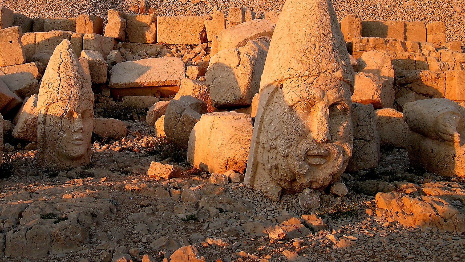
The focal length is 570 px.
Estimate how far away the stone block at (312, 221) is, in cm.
585.0
